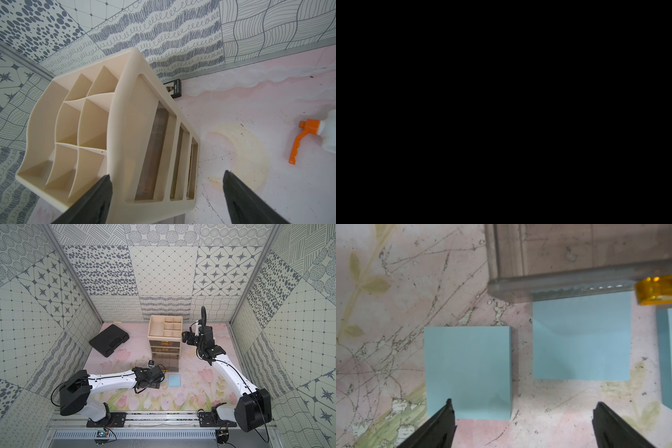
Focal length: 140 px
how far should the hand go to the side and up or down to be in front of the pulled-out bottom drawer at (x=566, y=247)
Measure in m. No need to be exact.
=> Right by 0.04m, up by 0.09m.
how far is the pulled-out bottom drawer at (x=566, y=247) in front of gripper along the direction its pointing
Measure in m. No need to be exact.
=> About 0.08m.
